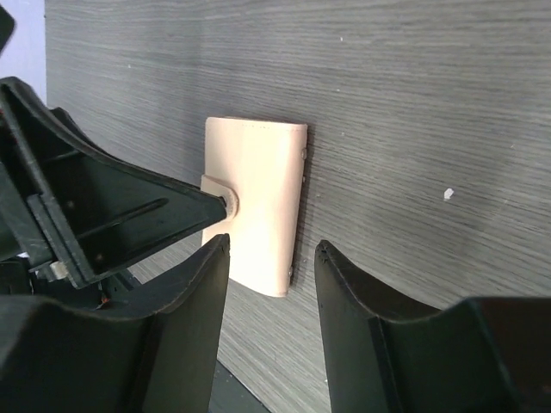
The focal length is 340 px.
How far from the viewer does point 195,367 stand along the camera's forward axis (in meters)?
0.090

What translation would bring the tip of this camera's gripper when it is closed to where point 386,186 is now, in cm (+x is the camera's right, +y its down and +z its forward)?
(5.7, -2.8, 1.7)

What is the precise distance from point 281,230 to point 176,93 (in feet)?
0.521

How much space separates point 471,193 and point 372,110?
0.198ft

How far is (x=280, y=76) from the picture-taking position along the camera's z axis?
0.204 metres

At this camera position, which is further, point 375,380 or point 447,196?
point 447,196

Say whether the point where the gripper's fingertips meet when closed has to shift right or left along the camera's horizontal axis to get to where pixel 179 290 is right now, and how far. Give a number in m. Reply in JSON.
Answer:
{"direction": "left", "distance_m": 0.022}

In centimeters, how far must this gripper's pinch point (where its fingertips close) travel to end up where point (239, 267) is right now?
7.7

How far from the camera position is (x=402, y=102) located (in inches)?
6.19

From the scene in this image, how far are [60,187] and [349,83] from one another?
154mm

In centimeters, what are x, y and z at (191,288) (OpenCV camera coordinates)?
(-2.2, 2.2, 8.8)

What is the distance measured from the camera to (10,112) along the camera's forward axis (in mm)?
147

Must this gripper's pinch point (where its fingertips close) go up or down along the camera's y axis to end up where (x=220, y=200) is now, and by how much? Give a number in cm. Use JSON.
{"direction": "up", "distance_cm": 2.2}

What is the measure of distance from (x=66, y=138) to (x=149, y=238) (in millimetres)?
64

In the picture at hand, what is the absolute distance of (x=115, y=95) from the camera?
0.353m

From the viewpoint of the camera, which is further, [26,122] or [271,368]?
[271,368]

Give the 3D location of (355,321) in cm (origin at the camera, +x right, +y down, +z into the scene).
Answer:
(1.7, 2.5, 7.4)

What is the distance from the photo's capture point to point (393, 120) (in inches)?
6.33

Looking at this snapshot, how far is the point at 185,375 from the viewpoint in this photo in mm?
80

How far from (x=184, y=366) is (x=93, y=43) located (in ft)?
1.363

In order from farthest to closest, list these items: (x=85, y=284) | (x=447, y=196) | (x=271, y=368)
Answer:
(x=271, y=368) > (x=85, y=284) > (x=447, y=196)

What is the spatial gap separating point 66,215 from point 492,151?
0.194 meters

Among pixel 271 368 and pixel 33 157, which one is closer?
pixel 33 157

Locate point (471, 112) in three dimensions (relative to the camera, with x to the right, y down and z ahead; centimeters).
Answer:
(8.1, -3.9, 13.9)

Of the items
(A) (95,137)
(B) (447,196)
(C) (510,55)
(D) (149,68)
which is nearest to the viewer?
(C) (510,55)

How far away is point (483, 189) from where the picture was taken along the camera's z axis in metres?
0.139

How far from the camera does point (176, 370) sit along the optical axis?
0.073m
